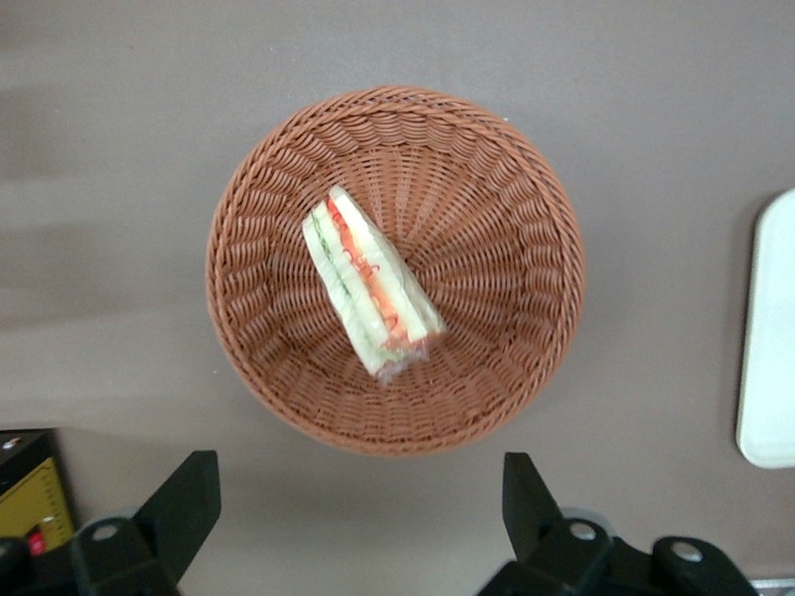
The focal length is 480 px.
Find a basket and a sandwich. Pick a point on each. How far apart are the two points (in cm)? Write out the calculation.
Basket: at (497, 186), depth ~ 38.7 cm
Sandwich: at (369, 286), depth ~ 32.6 cm
Offset across the image ~ 12.9 cm
Depth offset = 38.7 - 32.6 = 6.1 cm
Distance = sqrt(offset across the image**2 + depth offset**2) = sqrt(12.9**2 + 6.1**2) = 14.3 cm
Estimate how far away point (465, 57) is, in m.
0.38
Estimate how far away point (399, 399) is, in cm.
44.2
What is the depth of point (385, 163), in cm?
38.9
